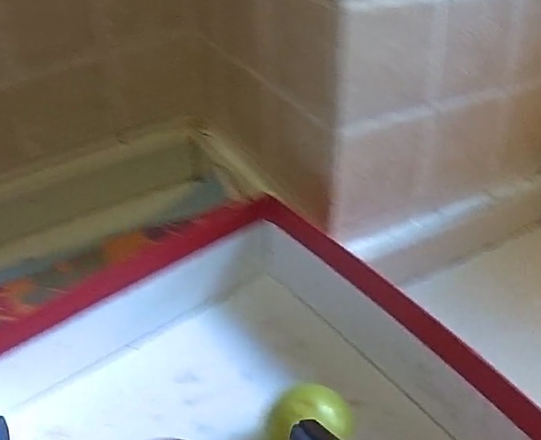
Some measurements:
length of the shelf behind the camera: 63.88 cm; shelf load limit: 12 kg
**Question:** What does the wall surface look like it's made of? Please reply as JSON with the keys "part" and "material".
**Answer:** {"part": "wall", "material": "ceramic tile"}

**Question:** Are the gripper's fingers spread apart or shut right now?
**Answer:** Open, fingers apart

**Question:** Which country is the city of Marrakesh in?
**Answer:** Morocco

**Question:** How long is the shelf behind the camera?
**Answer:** 63.88 cm

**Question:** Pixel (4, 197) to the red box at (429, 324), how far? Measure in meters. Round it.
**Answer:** Around 0.33 meters, point to point.

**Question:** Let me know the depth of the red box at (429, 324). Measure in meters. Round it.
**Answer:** Roughly 0.30 meters from the viewpoint.

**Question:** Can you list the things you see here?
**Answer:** I see a white box with a red rim, a round green fruit inside it, tiled walls, a patterned surface with orange patches, and dark gripper tips.

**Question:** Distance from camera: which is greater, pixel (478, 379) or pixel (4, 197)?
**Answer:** Looks like pixel (4, 197).

